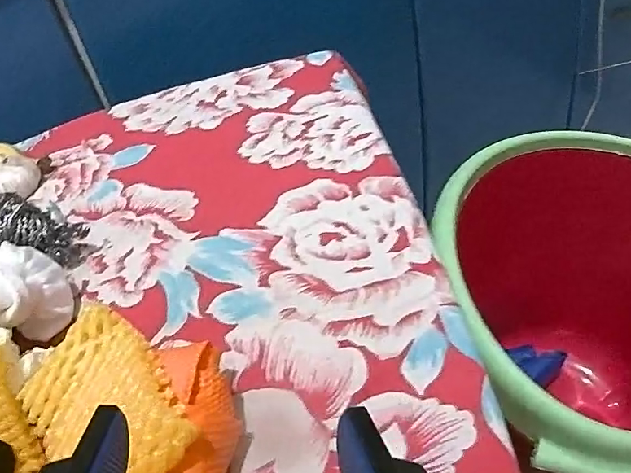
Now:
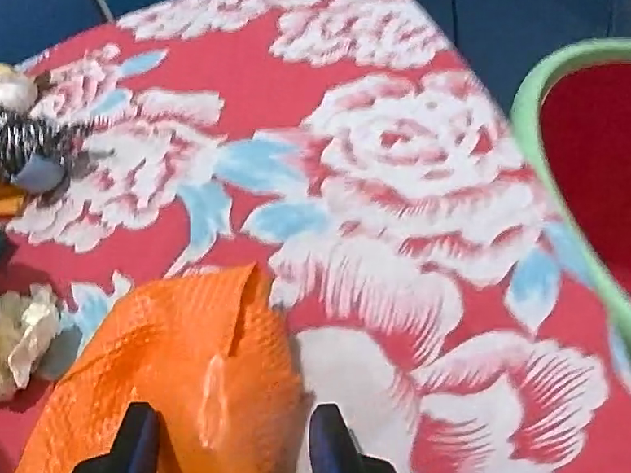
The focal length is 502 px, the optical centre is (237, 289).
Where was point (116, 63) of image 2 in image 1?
[109, 152]
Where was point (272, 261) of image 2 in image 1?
[228, 338]
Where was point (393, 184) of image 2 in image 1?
[324, 277]
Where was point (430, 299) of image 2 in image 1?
[343, 368]
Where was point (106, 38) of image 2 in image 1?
[100, 127]
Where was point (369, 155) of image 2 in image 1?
[308, 253]
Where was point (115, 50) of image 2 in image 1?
[108, 139]
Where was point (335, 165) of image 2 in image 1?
[282, 261]
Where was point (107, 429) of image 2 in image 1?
hidden
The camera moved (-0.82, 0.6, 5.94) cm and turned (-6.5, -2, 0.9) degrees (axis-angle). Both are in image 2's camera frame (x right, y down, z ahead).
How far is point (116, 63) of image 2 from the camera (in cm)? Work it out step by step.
In image 1: (109, 152)
Lens distortion: too large to triangulate
Depth by eye ≈ 32.4 cm
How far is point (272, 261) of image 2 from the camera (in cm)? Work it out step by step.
In image 1: (228, 338)
Lens distortion: small
With the camera's turn undone = (228, 338) rotated by (6.5, 2, -0.9) degrees = (246, 281)
Shift in x = 246 - 272 = -26 px
Pixels from centre = 246 - 237 = 9 px
Depth = (focal length × move right - pixels from centre × move ahead) / shift = (502 × (-0.82) - 9 × 5.94) / (-26) = (-411.64 - 53.46) / (-26) = -465.1 / (-26) = 17.9 cm
